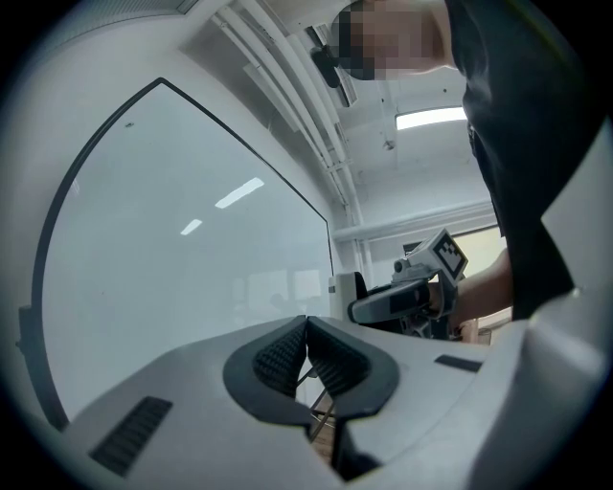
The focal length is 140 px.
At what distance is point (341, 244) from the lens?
288.5 centimetres

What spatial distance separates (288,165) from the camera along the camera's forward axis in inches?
59.10

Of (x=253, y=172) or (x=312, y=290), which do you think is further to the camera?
(x=312, y=290)

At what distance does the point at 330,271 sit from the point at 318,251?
23.0 centimetres

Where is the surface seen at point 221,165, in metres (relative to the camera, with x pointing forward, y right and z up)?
(0.358, -0.248, 0.238)

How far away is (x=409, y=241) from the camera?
2.37 metres

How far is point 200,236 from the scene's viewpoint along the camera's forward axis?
0.28 m

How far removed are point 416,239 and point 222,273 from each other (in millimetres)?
3034

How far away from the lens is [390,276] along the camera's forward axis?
2.35 meters

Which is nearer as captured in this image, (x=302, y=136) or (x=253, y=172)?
(x=253, y=172)

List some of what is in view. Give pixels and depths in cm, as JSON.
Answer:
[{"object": "whiteboard", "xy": [172, 268], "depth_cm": 21.8}]

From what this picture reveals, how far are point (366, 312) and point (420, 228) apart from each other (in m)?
3.07

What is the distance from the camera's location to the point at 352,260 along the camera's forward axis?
273.6cm

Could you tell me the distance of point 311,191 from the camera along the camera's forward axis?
2.01 meters

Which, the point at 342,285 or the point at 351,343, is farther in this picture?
the point at 342,285

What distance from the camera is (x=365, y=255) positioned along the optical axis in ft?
8.15

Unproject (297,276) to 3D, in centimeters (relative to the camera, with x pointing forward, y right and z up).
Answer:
(62.6, -3.9, -13.4)

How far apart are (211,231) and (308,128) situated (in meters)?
1.62
